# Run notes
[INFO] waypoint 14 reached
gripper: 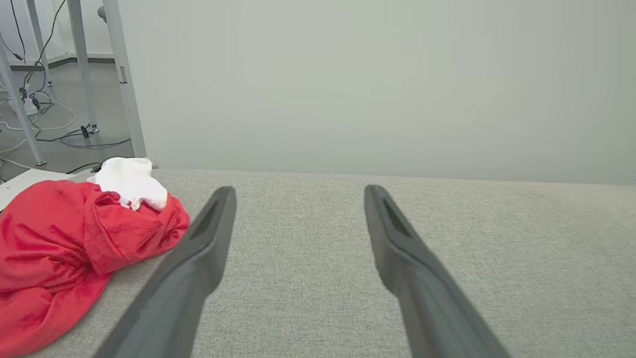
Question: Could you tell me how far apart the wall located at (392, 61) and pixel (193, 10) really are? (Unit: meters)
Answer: about 0.382 meters

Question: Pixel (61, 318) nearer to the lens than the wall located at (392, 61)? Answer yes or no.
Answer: yes

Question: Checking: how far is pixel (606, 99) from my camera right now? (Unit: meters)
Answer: about 0.671 meters

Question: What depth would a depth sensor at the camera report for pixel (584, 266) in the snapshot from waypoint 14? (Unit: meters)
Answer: about 0.337 meters

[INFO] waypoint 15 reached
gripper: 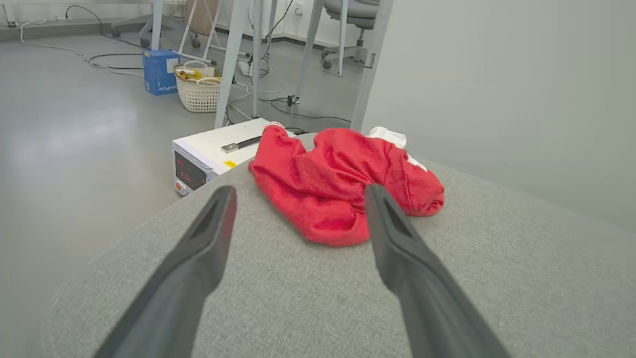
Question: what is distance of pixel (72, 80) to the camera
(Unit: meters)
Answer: about 1.588 meters

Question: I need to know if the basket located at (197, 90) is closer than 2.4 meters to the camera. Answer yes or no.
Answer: yes

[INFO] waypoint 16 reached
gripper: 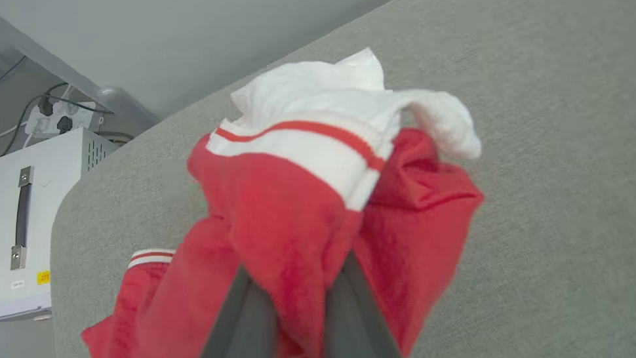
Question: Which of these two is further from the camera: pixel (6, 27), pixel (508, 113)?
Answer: pixel (6, 27)

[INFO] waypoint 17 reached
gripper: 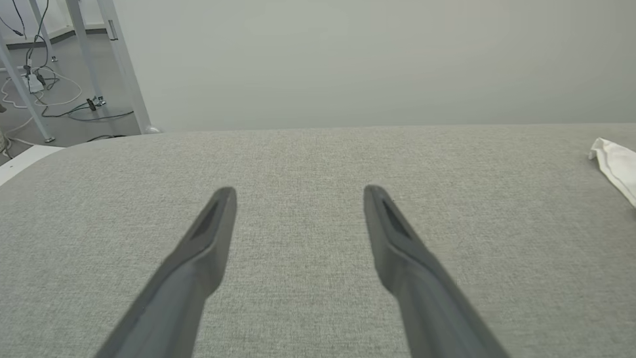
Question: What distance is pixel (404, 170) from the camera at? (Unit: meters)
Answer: about 0.305 meters

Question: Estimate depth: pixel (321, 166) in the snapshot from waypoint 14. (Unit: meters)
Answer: about 0.728 meters

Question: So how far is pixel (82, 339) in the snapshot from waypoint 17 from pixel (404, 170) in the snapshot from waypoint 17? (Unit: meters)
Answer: about 0.274 meters

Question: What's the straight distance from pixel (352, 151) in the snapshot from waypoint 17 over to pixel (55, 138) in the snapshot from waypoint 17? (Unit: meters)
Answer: about 1.290 meters

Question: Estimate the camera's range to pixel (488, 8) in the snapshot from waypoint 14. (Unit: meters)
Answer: about 0.577 meters

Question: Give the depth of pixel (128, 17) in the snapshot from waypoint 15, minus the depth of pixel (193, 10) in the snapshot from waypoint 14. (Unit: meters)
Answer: 2.043 meters

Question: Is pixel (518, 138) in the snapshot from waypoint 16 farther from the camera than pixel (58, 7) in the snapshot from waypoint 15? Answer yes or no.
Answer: no

